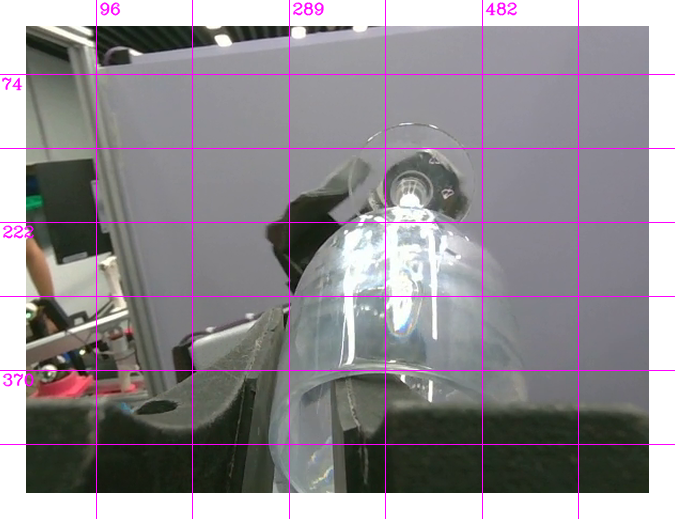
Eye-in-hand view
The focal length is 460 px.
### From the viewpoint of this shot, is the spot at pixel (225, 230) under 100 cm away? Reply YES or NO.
YES.

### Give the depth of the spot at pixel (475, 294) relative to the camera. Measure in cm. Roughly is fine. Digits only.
13

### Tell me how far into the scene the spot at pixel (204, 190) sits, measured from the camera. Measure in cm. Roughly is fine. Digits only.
85

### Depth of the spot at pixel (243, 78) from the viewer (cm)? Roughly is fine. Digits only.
81

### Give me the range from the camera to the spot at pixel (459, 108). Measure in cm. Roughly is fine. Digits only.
83

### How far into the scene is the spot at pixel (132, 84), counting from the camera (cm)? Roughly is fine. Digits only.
81

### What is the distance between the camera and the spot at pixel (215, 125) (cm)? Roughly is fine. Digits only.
83

